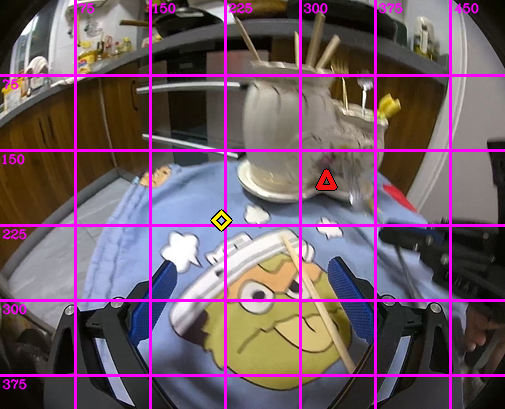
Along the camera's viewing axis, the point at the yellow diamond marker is 196 mm out.
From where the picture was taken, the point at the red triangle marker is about 211 mm away.
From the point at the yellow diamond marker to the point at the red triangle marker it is 126 mm.
